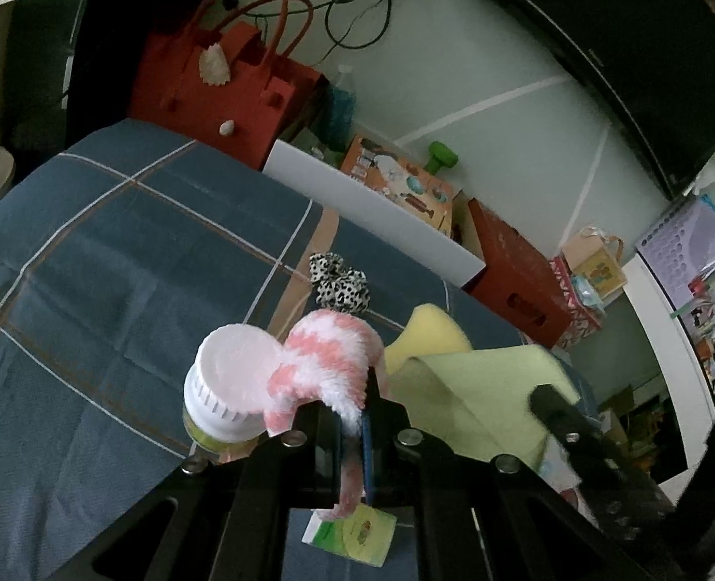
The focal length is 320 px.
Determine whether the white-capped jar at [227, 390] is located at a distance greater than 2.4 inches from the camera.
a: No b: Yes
b: Yes
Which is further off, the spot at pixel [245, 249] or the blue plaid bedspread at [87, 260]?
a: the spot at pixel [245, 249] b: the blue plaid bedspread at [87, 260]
a: the spot at pixel [245, 249]
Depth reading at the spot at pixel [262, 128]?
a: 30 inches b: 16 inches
b: 16 inches
